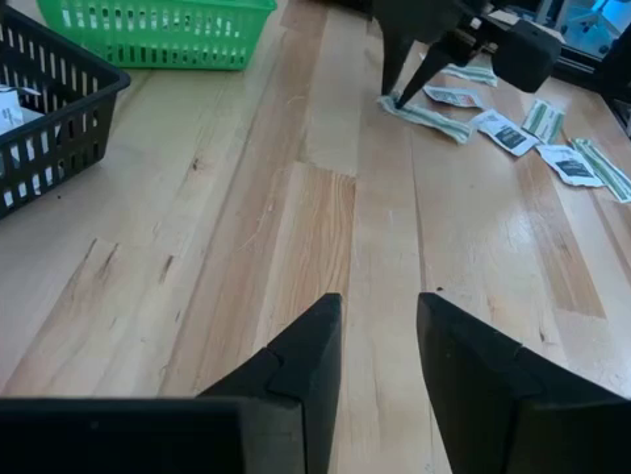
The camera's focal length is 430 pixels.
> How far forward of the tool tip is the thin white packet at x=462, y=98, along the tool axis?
35.3 cm
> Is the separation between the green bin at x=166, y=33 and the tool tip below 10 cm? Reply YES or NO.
NO
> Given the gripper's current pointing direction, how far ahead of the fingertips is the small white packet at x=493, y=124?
32.7 cm
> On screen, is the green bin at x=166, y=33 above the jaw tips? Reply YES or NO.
YES
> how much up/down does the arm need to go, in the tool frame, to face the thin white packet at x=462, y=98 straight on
Up by 4.5 cm
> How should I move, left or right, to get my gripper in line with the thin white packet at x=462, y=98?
Right
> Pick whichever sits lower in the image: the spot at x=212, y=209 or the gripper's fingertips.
The gripper's fingertips
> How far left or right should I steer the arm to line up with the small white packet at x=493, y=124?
Right by 13.3 cm
